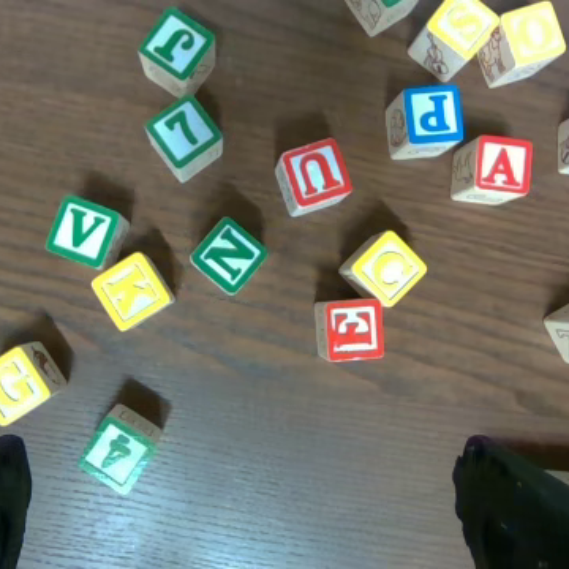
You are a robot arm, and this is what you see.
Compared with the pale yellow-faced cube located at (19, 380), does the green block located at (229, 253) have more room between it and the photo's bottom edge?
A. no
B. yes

B

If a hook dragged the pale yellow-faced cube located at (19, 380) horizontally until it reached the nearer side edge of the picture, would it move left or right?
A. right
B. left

B

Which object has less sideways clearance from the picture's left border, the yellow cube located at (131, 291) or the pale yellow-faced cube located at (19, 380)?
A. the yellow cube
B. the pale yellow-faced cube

B

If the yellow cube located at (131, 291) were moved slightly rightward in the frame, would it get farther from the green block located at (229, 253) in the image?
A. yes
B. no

B

